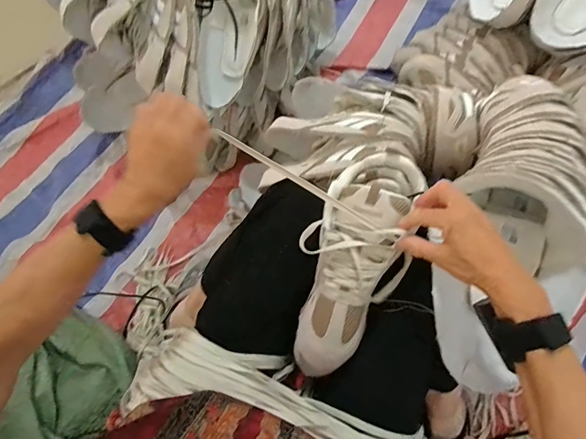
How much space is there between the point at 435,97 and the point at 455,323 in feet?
1.13

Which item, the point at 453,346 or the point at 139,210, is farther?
the point at 453,346

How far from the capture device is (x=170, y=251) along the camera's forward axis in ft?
2.66

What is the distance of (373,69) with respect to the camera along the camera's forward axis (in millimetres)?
911

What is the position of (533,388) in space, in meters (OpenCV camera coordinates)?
(0.189, 0.133, 0.298)

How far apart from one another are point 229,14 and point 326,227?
544mm

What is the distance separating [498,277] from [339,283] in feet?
0.52

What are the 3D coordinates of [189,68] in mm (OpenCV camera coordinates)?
(-179, -260, 655)

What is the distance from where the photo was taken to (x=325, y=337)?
16.69 inches

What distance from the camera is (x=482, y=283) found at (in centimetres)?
33.5

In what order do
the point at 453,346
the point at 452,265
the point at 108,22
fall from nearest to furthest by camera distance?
the point at 452,265 < the point at 453,346 < the point at 108,22

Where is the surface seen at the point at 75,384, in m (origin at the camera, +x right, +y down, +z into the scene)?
(-0.396, 0.301, 0.690)

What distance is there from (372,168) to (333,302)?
0.546 ft

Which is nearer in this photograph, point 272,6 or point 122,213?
point 122,213

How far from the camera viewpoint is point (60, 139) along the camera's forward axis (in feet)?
2.94

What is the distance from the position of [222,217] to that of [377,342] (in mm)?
413

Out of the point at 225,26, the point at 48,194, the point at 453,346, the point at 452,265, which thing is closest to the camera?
the point at 452,265

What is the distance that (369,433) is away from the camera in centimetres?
40.8

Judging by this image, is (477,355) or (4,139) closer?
(477,355)

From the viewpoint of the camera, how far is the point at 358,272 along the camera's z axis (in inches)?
16.33

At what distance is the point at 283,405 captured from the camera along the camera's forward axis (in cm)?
41.5

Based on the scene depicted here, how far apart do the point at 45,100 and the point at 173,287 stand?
1.920 feet

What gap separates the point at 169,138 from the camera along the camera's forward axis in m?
0.37
